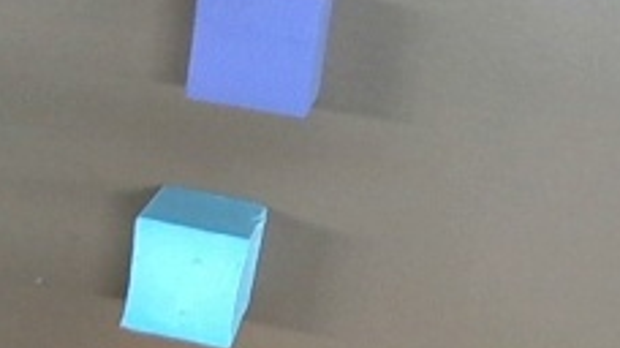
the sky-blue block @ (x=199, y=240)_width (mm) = 62
